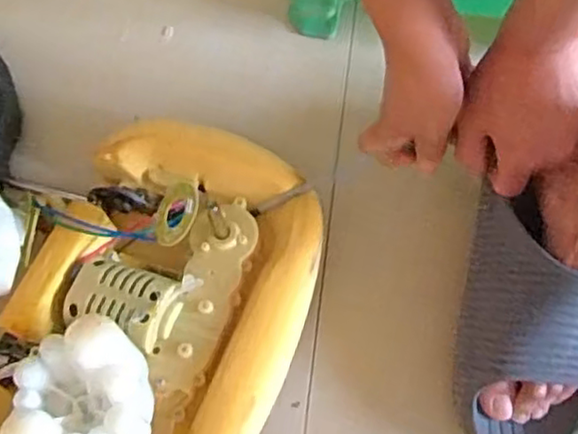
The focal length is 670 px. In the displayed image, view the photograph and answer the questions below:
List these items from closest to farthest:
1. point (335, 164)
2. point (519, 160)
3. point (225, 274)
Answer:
point (519, 160) < point (225, 274) < point (335, 164)

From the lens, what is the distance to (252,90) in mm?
623

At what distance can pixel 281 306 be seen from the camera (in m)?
0.47

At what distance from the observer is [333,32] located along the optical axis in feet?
2.03

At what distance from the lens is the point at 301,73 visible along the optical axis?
2.038ft

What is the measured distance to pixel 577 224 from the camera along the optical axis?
42.7 centimetres

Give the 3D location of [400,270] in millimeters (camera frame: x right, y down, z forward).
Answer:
(94, 45, 568)

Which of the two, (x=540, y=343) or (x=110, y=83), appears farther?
(x=110, y=83)

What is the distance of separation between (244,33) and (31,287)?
0.31m

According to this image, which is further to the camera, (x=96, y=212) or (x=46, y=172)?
(x=46, y=172)

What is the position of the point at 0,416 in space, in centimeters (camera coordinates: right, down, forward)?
(-18.2, 12.6, 44.4)

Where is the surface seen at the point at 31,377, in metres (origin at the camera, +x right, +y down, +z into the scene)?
(-0.159, 0.099, 0.434)

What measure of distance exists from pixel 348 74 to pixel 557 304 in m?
0.28

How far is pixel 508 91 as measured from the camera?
1.318ft

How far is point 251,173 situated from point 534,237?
21.6cm

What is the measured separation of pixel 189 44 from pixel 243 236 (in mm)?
233

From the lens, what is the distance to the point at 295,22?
62.5cm

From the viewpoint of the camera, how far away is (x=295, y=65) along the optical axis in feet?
2.05

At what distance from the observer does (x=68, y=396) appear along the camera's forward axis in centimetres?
44.7

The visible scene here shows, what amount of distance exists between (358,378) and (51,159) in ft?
1.05

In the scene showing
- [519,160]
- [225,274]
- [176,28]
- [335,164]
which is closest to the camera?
[519,160]

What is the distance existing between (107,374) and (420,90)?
25.1 cm

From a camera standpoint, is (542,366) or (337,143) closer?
(542,366)
